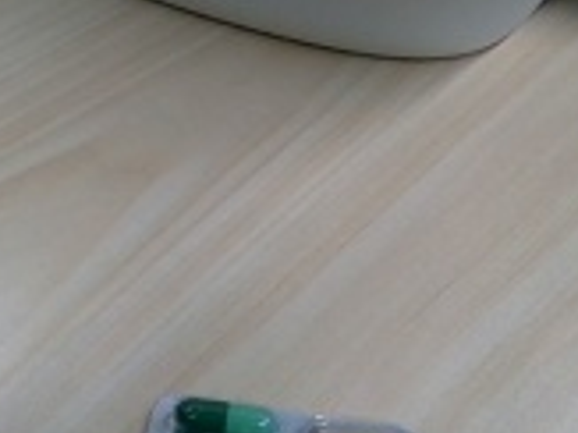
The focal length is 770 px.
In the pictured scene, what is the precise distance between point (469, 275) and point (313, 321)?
43mm

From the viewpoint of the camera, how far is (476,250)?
202 mm

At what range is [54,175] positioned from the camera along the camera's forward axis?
0.642ft

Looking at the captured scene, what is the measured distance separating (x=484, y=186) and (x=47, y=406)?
0.421 ft

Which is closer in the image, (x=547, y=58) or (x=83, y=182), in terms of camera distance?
(x=83, y=182)

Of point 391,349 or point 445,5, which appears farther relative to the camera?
point 445,5

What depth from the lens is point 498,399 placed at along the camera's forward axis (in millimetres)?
176

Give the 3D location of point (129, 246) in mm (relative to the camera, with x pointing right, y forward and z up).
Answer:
(-39, 186, -8)

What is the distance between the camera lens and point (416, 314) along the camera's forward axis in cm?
18.7

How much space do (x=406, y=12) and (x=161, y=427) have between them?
13.4 cm

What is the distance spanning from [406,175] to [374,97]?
0.029m

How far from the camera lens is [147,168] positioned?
0.201 meters

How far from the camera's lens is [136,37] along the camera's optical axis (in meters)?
0.231

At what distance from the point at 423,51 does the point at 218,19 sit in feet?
0.205

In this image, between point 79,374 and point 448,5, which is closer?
point 79,374

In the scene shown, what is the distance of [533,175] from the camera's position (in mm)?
221

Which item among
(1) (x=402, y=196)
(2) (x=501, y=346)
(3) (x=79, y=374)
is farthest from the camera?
(1) (x=402, y=196)

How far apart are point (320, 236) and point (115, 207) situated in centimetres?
5.2

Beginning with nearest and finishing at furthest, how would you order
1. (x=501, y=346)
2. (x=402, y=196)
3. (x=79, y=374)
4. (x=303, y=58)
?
(x=79, y=374) → (x=501, y=346) → (x=402, y=196) → (x=303, y=58)

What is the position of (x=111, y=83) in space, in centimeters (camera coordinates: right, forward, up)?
(-5.0, 21.8, 3.7)

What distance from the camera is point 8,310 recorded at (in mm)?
170

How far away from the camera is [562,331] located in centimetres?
19.0

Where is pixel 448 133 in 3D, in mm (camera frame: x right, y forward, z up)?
(45, 226, 23)
